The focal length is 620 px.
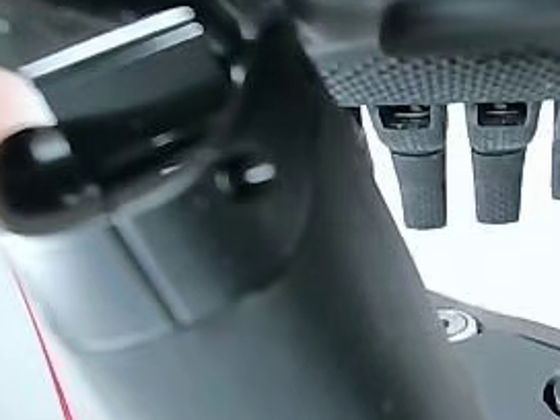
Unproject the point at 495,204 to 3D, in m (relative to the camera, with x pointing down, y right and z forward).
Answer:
(-0.002, 0.069, 0.193)

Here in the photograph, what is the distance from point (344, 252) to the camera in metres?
0.07

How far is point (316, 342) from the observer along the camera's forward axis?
0.06 metres

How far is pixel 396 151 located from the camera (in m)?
0.17

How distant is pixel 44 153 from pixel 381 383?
0.04 m

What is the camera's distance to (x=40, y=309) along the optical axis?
65mm

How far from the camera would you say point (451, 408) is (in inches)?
3.01

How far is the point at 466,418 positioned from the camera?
0.258 feet

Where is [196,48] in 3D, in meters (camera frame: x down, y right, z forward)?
(-0.014, -0.007, 0.059)

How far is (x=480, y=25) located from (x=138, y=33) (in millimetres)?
31

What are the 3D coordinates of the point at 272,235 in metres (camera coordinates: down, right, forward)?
(0.003, -0.001, 0.060)

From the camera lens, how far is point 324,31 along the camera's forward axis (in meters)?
0.07

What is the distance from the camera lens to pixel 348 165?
0.07m

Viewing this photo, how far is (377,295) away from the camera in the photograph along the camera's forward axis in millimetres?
69
